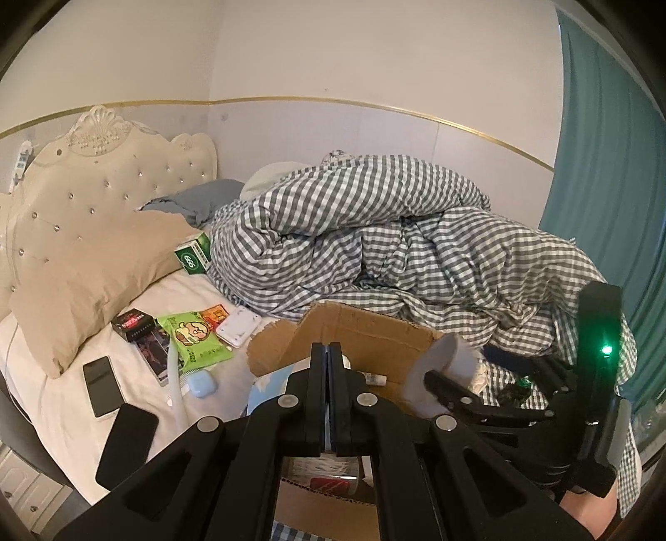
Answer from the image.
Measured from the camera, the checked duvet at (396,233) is 21 inches away.
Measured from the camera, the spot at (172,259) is 25 inches away.
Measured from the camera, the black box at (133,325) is 16 inches away.
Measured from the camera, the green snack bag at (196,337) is 17 inches away.
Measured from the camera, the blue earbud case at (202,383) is 15 inches away.
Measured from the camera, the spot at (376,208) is 18 inches away.
